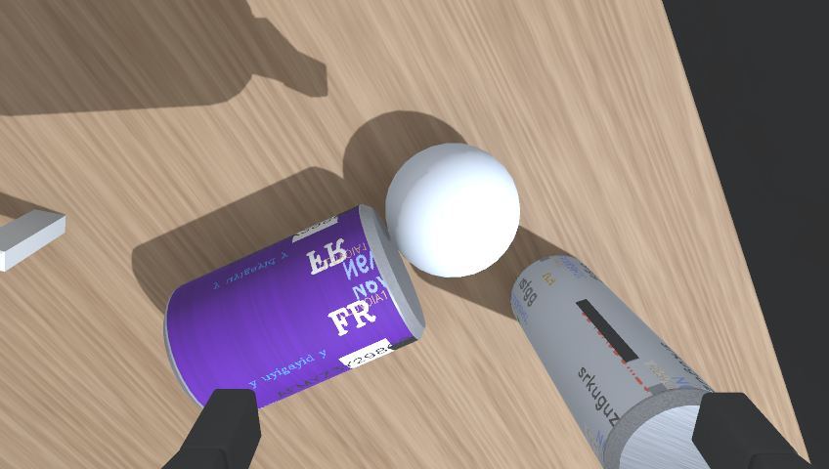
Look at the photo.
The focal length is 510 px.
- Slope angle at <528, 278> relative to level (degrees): 90
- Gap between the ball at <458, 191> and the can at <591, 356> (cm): 4
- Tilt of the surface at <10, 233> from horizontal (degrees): 90
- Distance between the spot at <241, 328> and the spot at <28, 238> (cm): 11
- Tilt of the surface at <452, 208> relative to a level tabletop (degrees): 23
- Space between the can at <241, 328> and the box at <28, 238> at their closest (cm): 7
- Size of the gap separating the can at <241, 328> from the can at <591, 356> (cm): 6
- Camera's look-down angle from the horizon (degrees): 68
